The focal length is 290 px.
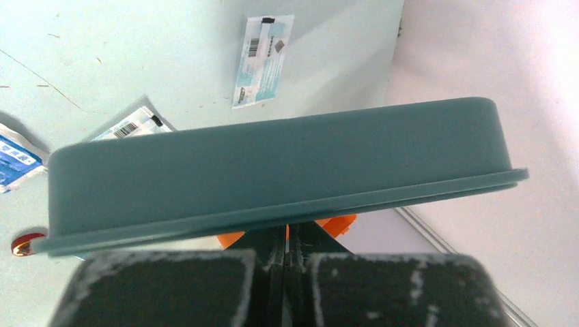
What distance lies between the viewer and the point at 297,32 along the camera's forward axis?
31.7 cm

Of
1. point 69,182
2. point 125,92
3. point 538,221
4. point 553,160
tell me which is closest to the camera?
point 69,182

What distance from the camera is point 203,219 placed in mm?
79

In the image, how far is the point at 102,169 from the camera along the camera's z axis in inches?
3.23

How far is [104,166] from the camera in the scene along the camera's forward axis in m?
0.082

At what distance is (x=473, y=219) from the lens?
2.111ft

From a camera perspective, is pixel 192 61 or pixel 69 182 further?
pixel 192 61

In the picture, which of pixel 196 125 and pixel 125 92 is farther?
pixel 196 125

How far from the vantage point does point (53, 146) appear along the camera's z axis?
23.4cm

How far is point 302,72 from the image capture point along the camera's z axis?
370 millimetres

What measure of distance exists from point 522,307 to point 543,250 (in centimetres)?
28.1

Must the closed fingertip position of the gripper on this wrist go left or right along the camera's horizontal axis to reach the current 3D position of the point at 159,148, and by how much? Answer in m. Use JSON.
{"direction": "left", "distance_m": 0.036}

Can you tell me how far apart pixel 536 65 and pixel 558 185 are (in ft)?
0.632

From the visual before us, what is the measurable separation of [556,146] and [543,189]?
93 millimetres

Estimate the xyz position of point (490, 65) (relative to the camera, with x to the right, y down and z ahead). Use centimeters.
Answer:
(25.9, -12.9, 37.9)

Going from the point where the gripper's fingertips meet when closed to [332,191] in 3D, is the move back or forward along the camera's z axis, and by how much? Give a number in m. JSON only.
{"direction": "back", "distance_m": 0.064}

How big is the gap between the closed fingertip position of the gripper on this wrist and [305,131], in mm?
68

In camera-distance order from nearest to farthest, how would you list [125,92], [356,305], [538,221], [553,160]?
[356,305] < [125,92] < [553,160] < [538,221]

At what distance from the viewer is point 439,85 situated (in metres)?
0.472

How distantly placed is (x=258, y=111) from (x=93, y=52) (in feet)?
0.620

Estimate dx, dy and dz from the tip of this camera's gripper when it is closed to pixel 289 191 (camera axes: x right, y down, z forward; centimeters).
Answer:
(0.1, -1.1, -6.5)

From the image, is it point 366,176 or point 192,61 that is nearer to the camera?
point 366,176

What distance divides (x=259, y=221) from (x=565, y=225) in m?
0.576

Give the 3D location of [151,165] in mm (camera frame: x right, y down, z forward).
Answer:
(-40, 0, 83)

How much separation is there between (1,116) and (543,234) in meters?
0.715

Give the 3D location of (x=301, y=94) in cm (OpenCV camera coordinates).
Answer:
(1.3, -9.5, 40.1)

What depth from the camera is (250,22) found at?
10.65 inches
